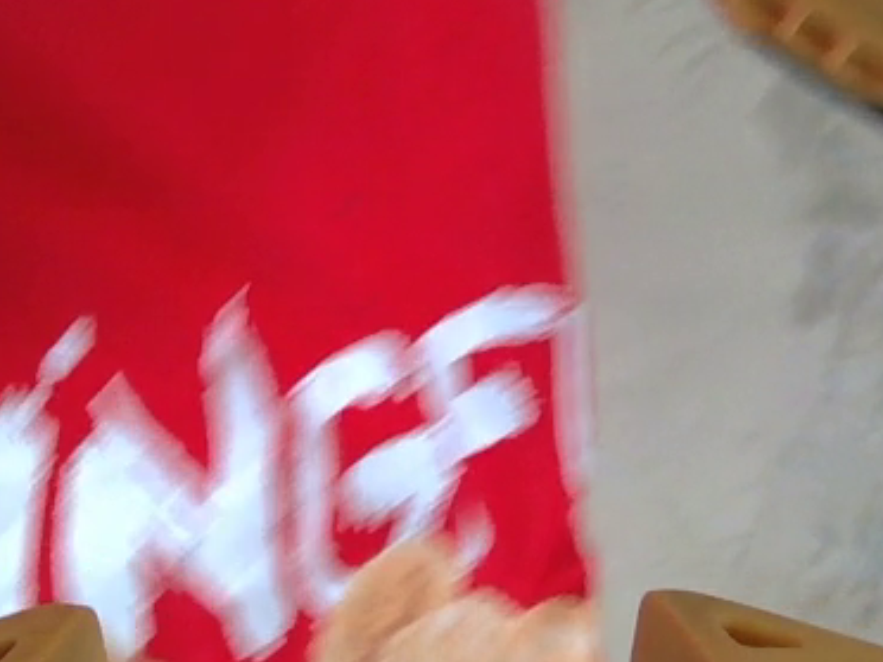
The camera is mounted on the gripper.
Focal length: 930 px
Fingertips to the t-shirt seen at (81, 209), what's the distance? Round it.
Approx. 3 in.

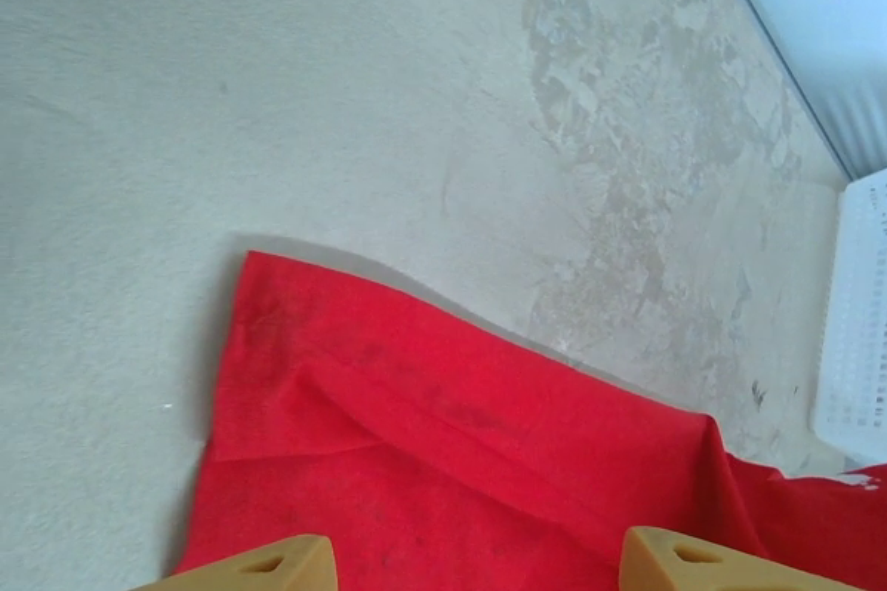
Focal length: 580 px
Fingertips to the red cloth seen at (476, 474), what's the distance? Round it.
Approx. 5 in.

